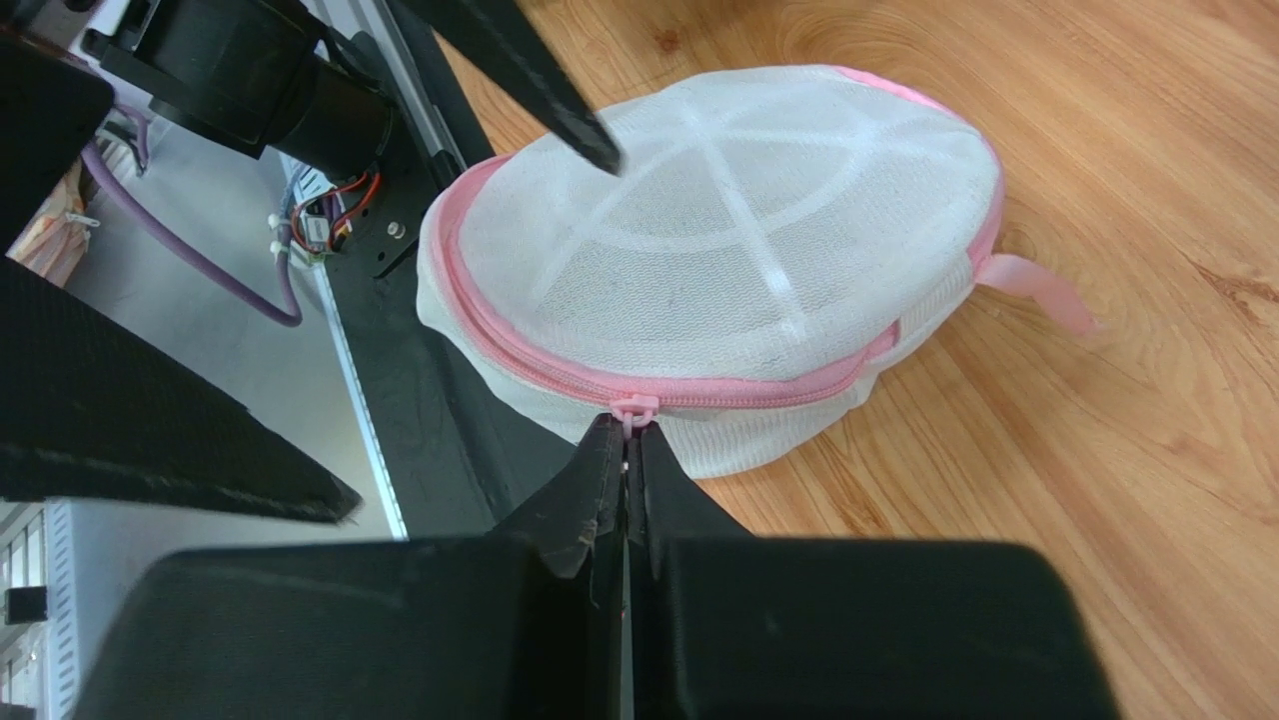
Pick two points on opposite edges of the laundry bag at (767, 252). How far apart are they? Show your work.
True span ≈ 13.8 cm
Edges: (479, 370), (998, 158)
Apparent span = √((998 - 479)² + (370 - 158)²) = 561 px
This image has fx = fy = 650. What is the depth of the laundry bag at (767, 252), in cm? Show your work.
Depth = focal length × true span / apparent span = 650 × 13.8 / 561 = 16.0 cm
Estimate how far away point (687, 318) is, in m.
0.14
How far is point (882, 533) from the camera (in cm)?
23.7
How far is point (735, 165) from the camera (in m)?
0.16
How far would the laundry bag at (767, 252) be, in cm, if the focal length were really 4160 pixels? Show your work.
Depth = focal length × true span / apparent span = 4160 × 13.8 / 561 = 102.3 cm
